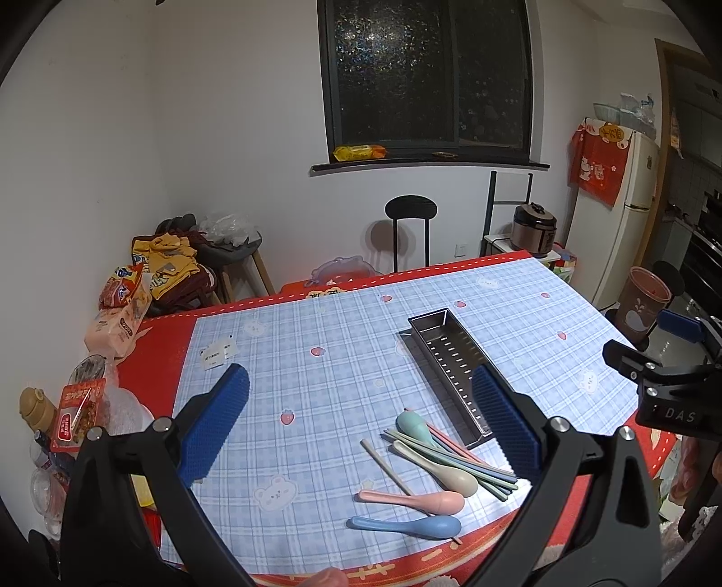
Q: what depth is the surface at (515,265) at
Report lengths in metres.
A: Around 0.775 metres.
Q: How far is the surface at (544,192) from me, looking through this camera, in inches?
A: Around 62.8 inches.
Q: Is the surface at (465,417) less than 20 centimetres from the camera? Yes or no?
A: No.
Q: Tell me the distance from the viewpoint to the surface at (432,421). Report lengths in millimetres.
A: Around 403 millimetres.
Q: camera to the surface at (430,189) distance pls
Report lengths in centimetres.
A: Around 141.5 centimetres.
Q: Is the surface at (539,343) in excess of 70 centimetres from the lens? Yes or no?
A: No.
